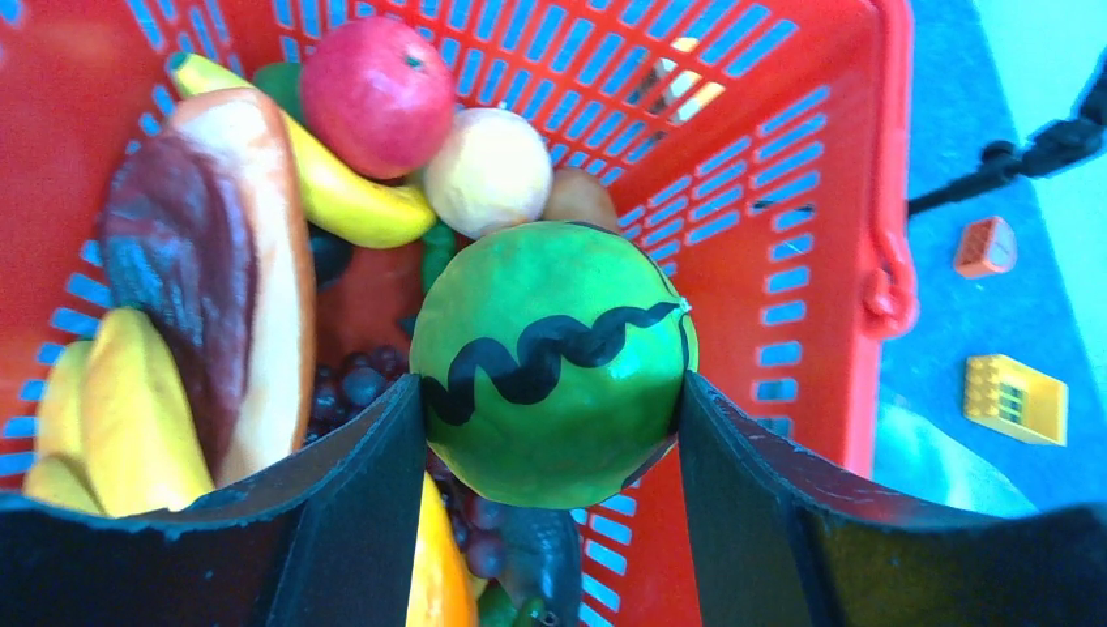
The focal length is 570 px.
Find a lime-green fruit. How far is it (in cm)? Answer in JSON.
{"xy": [555, 349], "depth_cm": 12.2}
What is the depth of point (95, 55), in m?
0.211
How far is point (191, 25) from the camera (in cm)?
26.0
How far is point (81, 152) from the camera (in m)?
0.214
